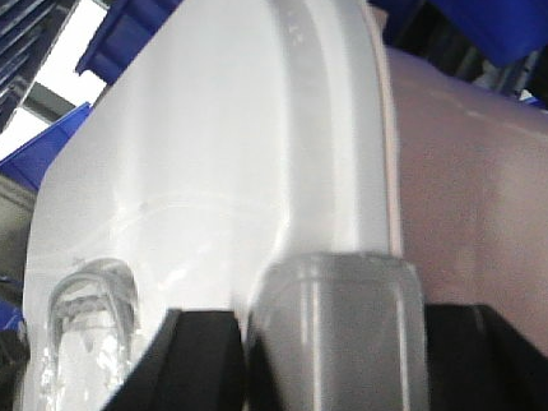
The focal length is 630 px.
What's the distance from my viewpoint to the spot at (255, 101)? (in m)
0.145 meters

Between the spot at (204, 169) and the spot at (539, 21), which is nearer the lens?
the spot at (204, 169)

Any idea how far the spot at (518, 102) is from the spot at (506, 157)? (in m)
0.033 meters

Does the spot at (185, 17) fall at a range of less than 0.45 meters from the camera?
yes

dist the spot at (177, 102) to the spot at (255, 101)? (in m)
0.047 meters

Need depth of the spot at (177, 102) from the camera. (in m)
0.185 meters

